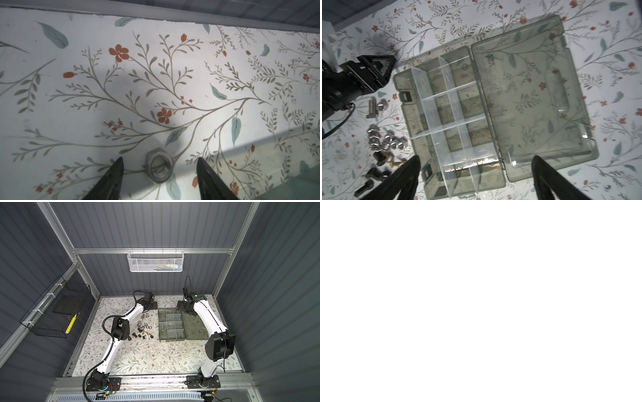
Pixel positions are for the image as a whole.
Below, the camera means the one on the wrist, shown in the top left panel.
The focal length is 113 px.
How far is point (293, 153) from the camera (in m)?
0.153
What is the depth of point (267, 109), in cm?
15.5
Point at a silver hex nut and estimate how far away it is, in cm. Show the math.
Location: (160, 167)
Edge pixels: (149, 151), (167, 179)
Apparent size = √((167 - 149)² + (179 - 151)²) = 33 px
Actual size ≈ 3.0 cm
Depth = focal length · actual size / apparent size = 113 · 3.0 / 33 = 10.3 cm
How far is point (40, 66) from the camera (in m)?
0.096
